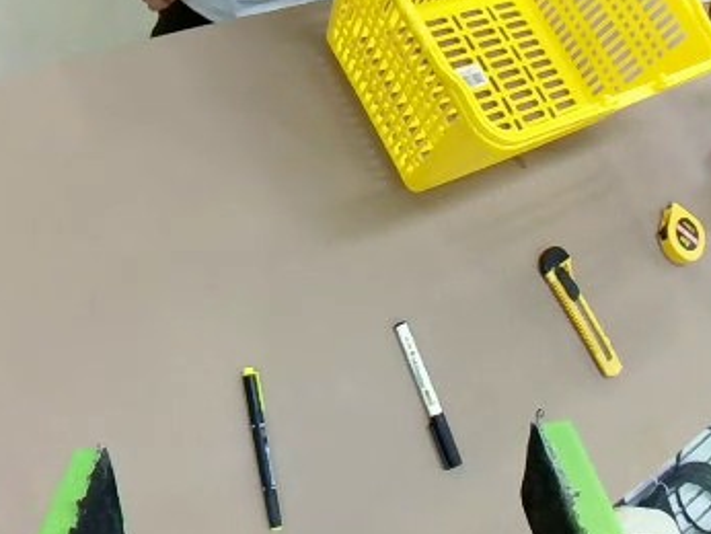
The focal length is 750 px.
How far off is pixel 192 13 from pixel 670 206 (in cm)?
67.1

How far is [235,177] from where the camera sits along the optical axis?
653 millimetres

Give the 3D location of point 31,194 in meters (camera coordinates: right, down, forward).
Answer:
(-0.272, -0.060, 0.584)

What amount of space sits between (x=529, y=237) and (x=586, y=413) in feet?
0.612

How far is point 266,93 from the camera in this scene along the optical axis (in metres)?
0.689

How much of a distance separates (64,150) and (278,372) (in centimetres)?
26.6

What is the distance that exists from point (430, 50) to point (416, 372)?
280 millimetres

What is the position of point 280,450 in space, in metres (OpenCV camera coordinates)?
(-0.059, 0.151, 0.597)

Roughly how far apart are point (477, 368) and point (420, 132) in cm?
22.2

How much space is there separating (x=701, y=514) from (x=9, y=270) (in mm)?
897

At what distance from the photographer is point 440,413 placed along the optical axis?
64.6 cm

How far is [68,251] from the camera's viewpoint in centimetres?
58.2

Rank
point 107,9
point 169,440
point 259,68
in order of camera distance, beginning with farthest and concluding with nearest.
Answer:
1. point 107,9
2. point 259,68
3. point 169,440

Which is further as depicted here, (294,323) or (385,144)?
(385,144)

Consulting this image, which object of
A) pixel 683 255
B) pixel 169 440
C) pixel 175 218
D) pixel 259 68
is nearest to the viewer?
pixel 169 440

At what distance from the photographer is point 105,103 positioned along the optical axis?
24.83 inches

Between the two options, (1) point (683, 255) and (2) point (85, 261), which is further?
(1) point (683, 255)

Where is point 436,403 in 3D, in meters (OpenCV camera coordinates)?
(0.073, 0.120, 0.648)

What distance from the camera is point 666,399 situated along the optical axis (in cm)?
75.1

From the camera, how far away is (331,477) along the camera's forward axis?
604 mm

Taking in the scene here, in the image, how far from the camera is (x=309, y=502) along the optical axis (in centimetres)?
59.2

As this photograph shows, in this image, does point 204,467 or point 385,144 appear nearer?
point 204,467

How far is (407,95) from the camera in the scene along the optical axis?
0.617m
